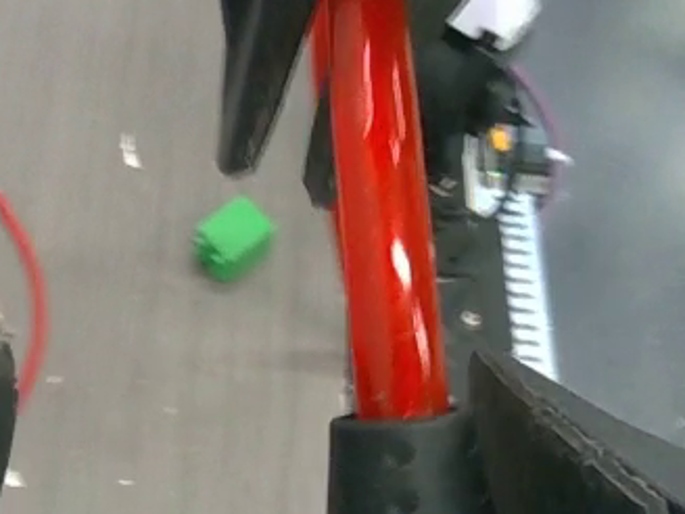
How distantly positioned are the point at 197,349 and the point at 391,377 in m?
0.447

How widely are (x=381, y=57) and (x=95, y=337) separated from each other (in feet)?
1.460

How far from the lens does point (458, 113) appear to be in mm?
536

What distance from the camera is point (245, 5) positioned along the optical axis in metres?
0.176

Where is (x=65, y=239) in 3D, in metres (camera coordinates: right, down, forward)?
(-0.180, -0.012, 0.571)

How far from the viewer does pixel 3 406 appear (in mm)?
137

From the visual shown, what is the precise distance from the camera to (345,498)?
11.4 centimetres

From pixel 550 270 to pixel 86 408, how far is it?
317mm

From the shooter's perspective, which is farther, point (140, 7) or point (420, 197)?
point (140, 7)

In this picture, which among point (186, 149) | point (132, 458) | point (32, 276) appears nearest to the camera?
point (132, 458)

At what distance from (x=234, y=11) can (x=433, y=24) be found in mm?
43

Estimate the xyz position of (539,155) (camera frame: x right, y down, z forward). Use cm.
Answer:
(13.9, -7.3, 66.3)

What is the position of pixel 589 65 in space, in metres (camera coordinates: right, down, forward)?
(0.190, -0.149, 0.721)

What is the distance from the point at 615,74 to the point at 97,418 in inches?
18.52

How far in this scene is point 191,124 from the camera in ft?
2.072

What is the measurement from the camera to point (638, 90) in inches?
28.19

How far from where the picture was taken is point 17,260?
0.559m

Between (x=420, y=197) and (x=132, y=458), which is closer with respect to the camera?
(x=420, y=197)

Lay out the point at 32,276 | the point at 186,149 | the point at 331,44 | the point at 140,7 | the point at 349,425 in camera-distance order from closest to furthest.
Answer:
the point at 349,425 < the point at 331,44 < the point at 32,276 < the point at 186,149 < the point at 140,7

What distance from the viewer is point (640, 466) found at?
0.311 ft

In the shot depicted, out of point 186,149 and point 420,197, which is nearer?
point 420,197

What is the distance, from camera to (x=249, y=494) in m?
0.516

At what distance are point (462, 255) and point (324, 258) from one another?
0.302ft
